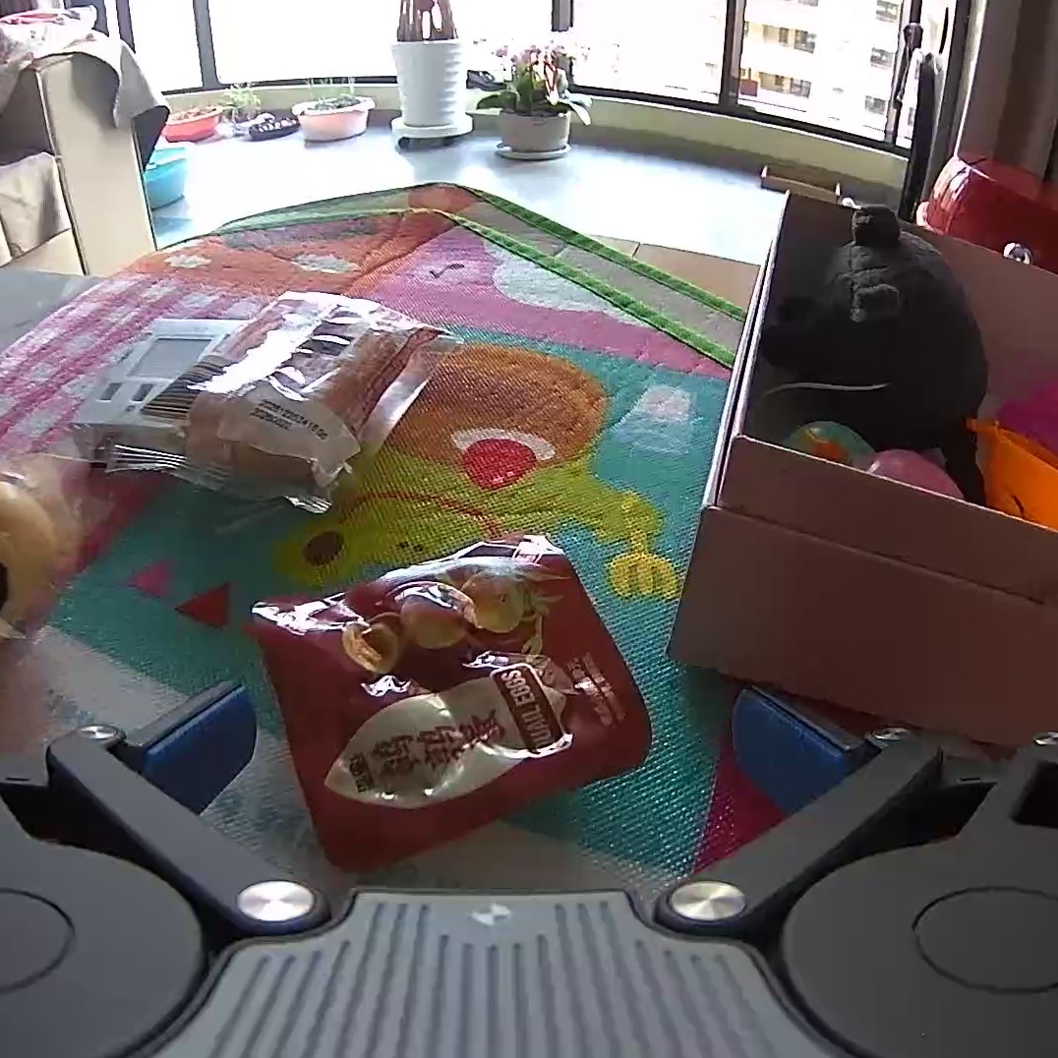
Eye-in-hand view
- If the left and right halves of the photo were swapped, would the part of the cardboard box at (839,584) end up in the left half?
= yes
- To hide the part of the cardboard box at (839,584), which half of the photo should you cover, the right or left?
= right
